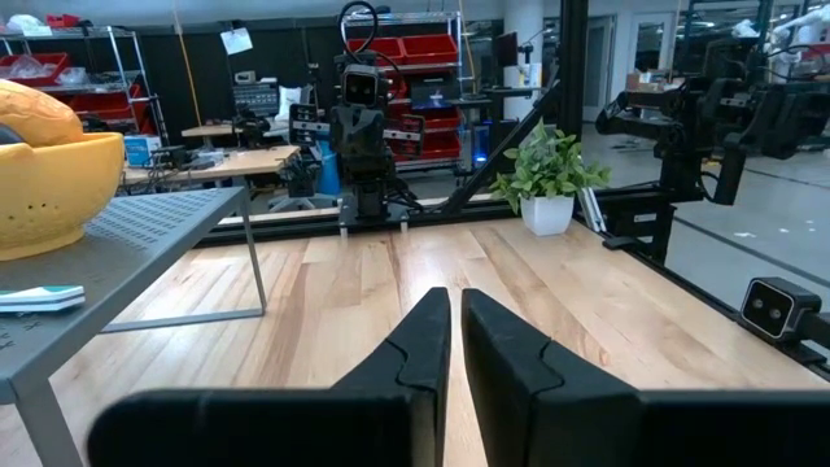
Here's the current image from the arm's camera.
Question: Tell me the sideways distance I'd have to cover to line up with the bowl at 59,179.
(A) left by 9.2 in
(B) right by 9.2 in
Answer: A

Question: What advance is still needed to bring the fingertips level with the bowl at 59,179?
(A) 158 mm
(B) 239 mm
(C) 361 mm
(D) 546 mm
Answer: A

